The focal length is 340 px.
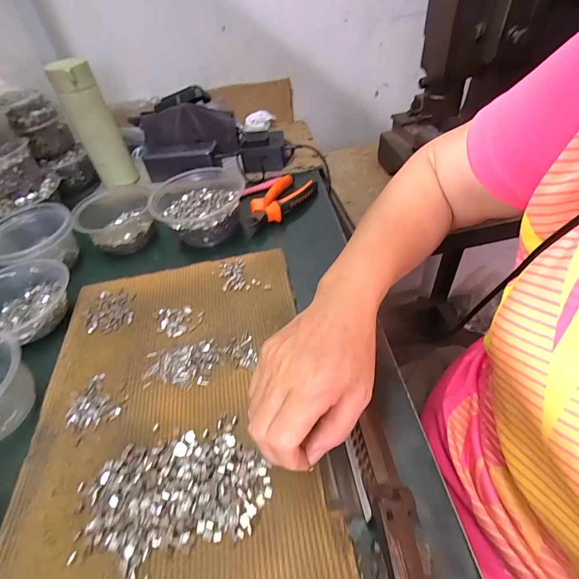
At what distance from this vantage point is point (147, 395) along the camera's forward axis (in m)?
0.335

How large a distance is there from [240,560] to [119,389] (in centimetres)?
19.2

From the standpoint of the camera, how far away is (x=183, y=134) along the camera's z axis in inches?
25.33

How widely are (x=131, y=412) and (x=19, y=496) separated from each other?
0.334 feet

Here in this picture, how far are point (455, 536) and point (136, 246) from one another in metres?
0.481

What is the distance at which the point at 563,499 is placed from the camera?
193mm

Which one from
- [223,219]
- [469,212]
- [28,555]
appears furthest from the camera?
[223,219]

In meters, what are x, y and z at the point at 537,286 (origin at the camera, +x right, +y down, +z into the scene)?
(0.157, -0.002, 0.219)

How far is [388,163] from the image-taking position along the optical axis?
59.4 cm

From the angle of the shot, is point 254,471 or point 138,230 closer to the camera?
point 254,471

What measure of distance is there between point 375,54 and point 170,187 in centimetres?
47.8

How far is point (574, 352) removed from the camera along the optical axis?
187 millimetres

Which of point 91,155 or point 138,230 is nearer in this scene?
point 138,230

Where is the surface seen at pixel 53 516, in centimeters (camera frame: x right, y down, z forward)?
(-18.8, 18.0, 27.4)

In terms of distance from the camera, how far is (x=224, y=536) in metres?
0.246

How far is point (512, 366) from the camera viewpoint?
0.719ft

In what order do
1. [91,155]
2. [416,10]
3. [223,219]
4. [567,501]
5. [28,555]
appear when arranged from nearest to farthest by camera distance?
[567,501], [28,555], [223,219], [91,155], [416,10]

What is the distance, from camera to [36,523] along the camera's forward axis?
0.271 m

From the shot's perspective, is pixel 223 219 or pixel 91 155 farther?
pixel 91 155

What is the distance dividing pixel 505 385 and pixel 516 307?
0.053 m

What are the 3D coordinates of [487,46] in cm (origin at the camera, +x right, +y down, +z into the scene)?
(22.3, -27.4, 38.8)

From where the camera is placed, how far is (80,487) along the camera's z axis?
0.284 meters

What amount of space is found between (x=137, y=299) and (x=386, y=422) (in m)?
0.315
